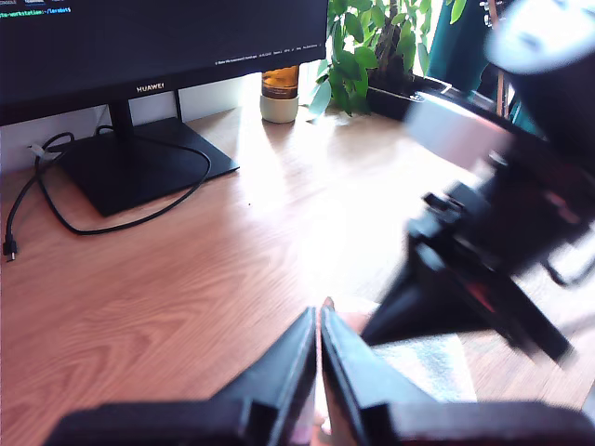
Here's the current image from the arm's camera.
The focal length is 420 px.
Question: What is the distance between the camera and the spot at pixel 438,187? Answer in inches.
Answer: 22.2

Question: What is the distance between the camera and the spot at pixel 100,248? Answer in inches.
Answer: 16.5

Question: What is the distance between the camera and the spot at pixel 279,322? Answer in inches.
Answer: 14.4

